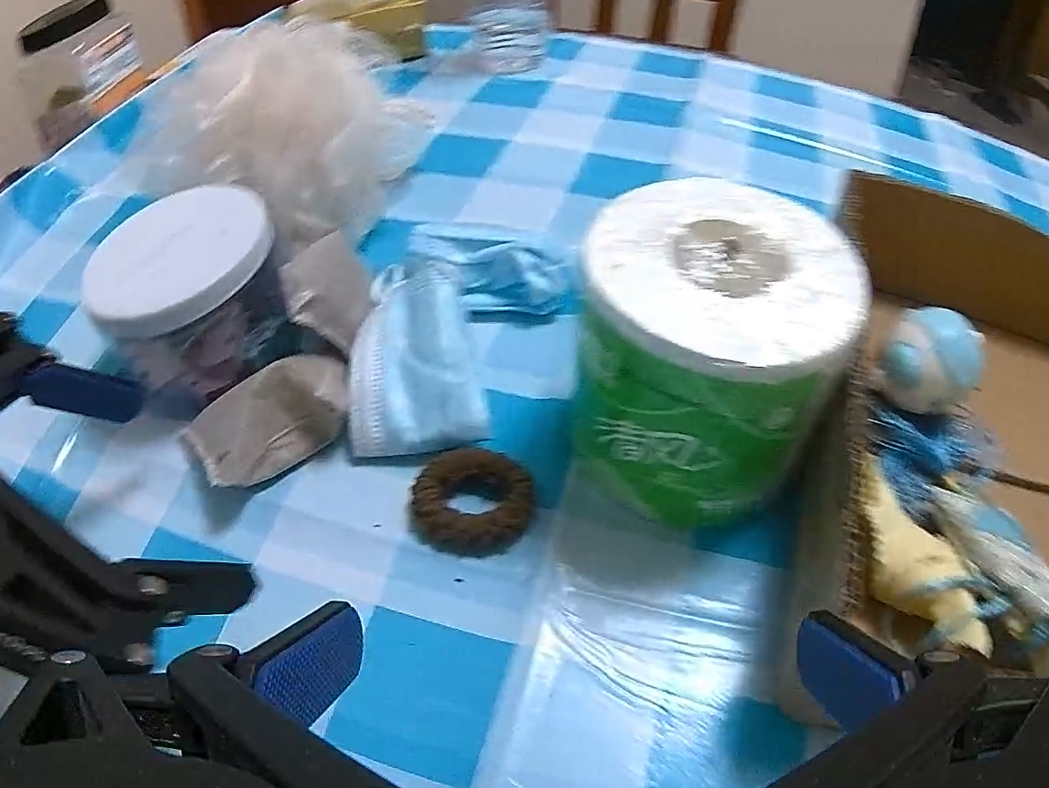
Jaw opening for the brown scrunchie located at 471,469 in cm? Round it.
5 centimetres
From end to end, how long is the green-wrapped toilet roll located at 724,318 in cm? Round it.
13 centimetres
Before I do anything, I need to know how wide the green-wrapped toilet roll located at 724,318 is. In cm, please. Round it.
8 centimetres
How far do you reckon the brown scrunchie located at 471,469 is from the green-wrapped toilet roll located at 724,318 in cm? Round it.
12 centimetres
I want to know how far the brown scrunchie located at 471,469 is from the camera. In cm, please. Round it.
26 centimetres
